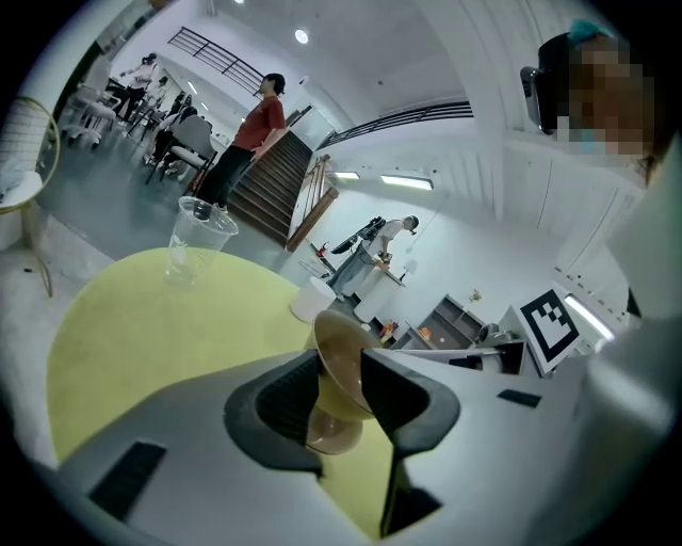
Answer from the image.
farther from camera: pixel (265, 340) than pixel (318, 126)?
No.
Which is nearer to the camera, would you say: pixel (293, 261) or pixel (379, 408)?
Pixel (379, 408).
Need depth of pixel (274, 372) from the camera.
Approximately 0.07 meters.
Is distance camera to pixel (264, 191) smaller than 2 meters?
No.
What's the distance from my viewpoint to pixel (418, 205)?
Approximately 2.73 meters.
How far is pixel (318, 126) away from pixel (379, 408)?
Approximately 6.55 meters.
How distant is pixel (293, 261) from pixel (274, 372)?
Approximately 2.45 meters.
